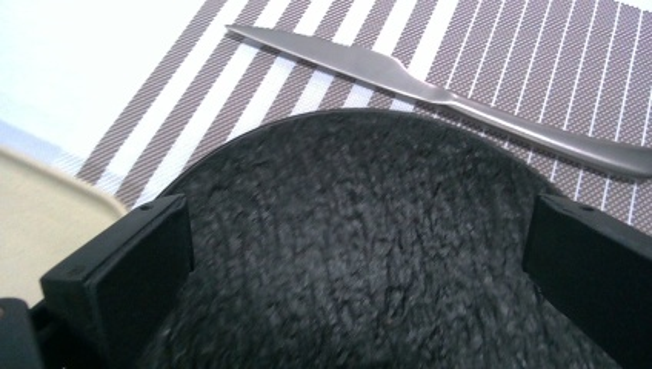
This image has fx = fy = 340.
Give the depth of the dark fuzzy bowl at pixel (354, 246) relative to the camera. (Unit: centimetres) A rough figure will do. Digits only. 14
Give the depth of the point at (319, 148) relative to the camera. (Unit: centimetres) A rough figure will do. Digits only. 15
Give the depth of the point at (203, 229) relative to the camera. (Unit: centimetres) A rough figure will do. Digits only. 13
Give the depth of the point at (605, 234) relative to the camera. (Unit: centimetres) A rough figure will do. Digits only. 7
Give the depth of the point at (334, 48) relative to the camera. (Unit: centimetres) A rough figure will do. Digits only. 18
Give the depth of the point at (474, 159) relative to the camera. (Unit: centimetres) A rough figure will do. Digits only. 14
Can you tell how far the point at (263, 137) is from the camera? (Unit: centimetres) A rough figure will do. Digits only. 14
